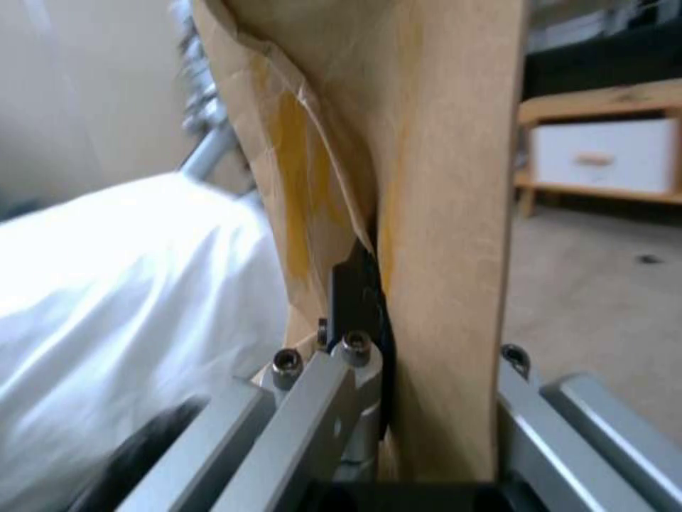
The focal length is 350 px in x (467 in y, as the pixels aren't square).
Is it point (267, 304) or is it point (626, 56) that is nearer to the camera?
point (267, 304)

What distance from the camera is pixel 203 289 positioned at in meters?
0.480

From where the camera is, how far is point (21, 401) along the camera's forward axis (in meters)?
0.385

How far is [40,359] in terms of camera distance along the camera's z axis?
39.2cm

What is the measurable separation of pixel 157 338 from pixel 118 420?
8.2cm

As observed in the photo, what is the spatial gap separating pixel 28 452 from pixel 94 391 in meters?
0.077

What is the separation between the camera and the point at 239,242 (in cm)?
51.4

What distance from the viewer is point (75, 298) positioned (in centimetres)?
42.3

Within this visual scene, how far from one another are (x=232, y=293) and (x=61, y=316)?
0.201m

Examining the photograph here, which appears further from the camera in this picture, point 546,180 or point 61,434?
point 546,180

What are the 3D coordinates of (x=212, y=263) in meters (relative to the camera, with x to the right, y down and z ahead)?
(-0.190, 0.011, 0.495)

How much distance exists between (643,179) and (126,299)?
1.479 meters

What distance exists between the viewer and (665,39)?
122.5 centimetres

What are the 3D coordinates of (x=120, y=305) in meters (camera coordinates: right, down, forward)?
(-0.285, 0.050, 0.434)

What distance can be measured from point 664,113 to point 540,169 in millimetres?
419

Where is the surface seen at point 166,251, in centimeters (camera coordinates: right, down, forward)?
(-24.9, -0.2, 47.9)

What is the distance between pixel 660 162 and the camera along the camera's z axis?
43.47 inches

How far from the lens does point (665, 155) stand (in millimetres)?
1089

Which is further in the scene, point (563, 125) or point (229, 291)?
point (563, 125)

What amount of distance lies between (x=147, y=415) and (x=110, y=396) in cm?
4.6

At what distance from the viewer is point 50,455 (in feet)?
1.279
